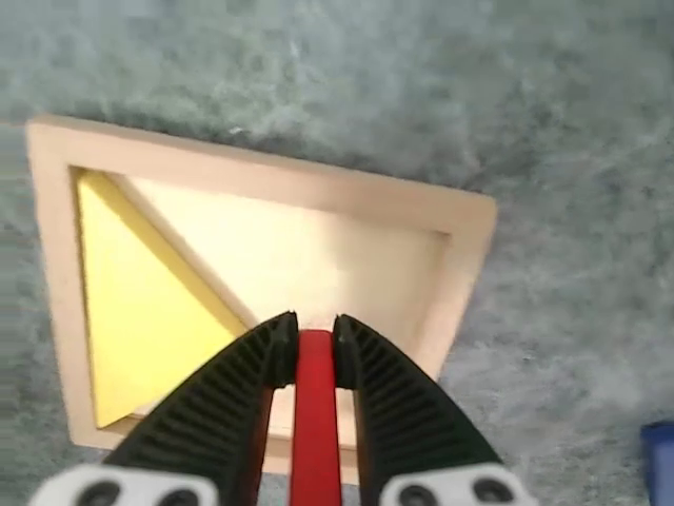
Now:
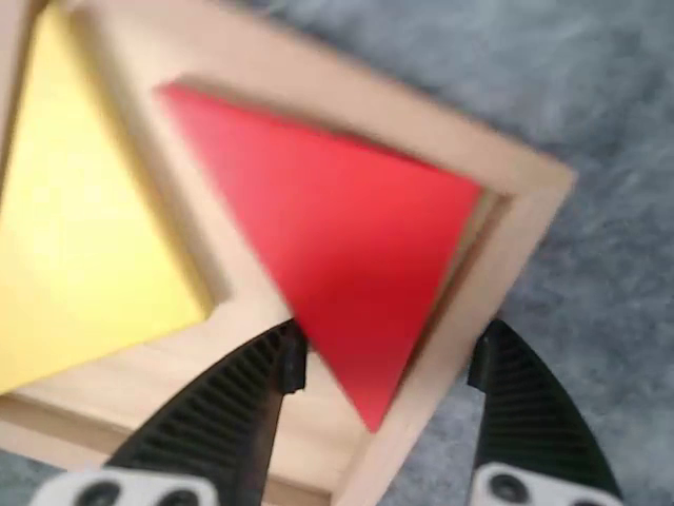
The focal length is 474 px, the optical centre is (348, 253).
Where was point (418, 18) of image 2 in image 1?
[346, 115]
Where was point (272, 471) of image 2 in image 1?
hidden
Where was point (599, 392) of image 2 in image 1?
[573, 339]
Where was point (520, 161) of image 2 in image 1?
[451, 200]
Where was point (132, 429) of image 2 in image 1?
hidden
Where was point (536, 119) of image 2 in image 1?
[459, 161]
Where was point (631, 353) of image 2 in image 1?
[591, 307]
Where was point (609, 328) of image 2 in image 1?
[566, 293]
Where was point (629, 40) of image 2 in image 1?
[518, 84]
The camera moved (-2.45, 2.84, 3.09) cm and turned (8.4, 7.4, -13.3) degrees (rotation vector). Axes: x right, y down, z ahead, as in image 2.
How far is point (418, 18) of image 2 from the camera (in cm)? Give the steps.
In image 1: (346, 115)
Lens distortion: small
Without the rotation = (346, 115) rotated by (-8.4, -7.4, 13.3) degrees = (309, 183)
Parallax in y = 183 - 18 = 165 px
Pixels from centre = 183 - 253 = -70 px
Depth = (focal length * move down - pixels from centre * move ahead) / parallax = (474 * 2.84 - (-70) * 3.09) / 165 = (1346.16 - (-216.3)) / 165 = 1562.46 / 165 = 9.5 cm
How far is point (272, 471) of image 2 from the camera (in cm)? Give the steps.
In image 1: hidden, so can't triangulate
Depth by eye ~ 14.2 cm
